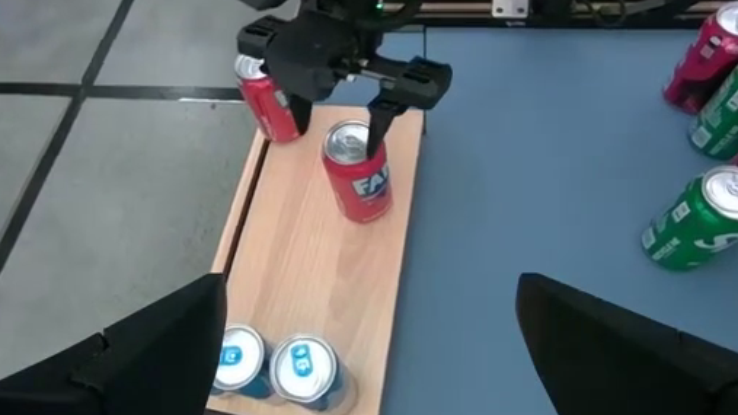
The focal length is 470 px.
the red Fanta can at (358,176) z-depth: 47.0 cm
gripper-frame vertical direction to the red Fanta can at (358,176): down
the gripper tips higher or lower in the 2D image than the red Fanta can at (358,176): lower
